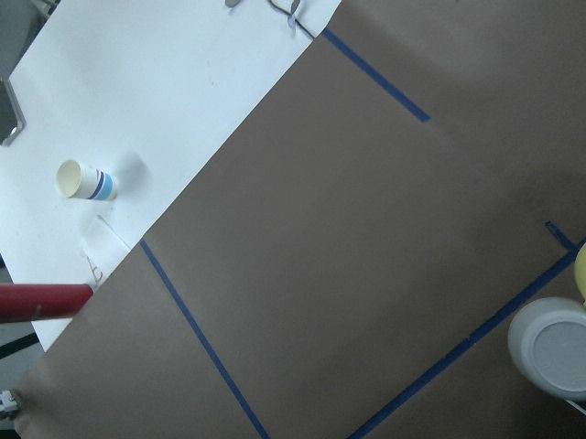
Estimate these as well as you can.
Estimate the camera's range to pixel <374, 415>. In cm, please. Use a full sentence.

The depth of pixel <374, 415> is 48.3 cm.

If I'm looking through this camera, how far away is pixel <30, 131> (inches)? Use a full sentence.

The camera sees pixel <30, 131> at a depth of 40.3 in.

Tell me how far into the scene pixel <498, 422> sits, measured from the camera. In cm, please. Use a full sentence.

From where the picture was taken, pixel <498, 422> is about 42.6 cm away.

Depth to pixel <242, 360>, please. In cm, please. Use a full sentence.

From the viewpoint of this photo, pixel <242, 360> is 56.9 cm away.

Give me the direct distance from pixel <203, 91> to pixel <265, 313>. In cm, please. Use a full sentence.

The straight-line distance between pixel <203, 91> and pixel <265, 313> is 44.6 cm.

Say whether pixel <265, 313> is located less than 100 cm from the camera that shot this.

Yes.

